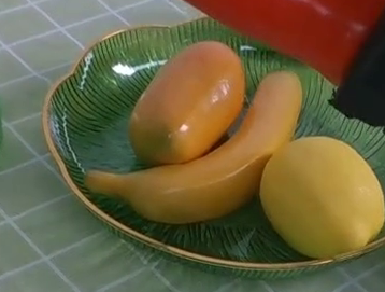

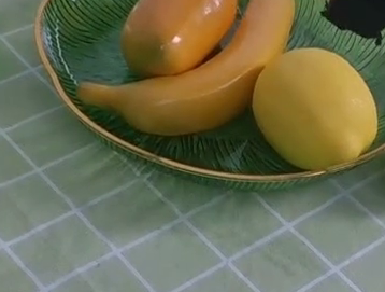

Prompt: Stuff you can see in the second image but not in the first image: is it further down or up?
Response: Down.

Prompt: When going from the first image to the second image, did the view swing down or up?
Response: Down.

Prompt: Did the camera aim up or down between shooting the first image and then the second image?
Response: Down.

